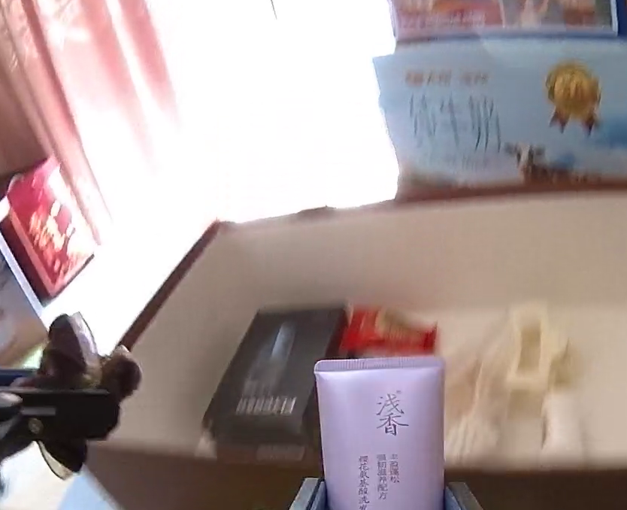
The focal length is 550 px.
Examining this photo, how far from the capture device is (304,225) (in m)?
0.459

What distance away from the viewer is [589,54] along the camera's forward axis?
0.379 meters

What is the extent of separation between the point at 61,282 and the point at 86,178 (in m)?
1.073

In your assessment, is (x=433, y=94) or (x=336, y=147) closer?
(x=433, y=94)

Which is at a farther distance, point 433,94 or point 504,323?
point 433,94

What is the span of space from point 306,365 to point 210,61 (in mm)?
1367

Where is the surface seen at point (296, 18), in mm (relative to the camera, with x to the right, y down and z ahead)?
(-67, -721, 1603)

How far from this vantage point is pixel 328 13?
5.187ft

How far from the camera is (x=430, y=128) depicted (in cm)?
51.8

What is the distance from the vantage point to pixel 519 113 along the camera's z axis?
449 millimetres

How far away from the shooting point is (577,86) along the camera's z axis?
39.9 cm

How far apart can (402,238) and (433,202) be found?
40 millimetres

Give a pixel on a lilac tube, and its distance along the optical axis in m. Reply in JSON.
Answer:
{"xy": [383, 441], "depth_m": 0.119}

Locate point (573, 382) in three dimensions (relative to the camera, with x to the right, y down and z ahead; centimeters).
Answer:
(18.4, 8.7, 36.2)

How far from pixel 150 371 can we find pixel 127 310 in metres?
0.290

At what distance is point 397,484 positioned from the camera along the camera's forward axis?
11.6cm

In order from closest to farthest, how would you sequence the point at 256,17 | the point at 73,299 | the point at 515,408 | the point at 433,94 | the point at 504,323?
1. the point at 515,408
2. the point at 504,323
3. the point at 433,94
4. the point at 73,299
5. the point at 256,17

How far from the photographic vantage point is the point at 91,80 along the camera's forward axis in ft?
5.195
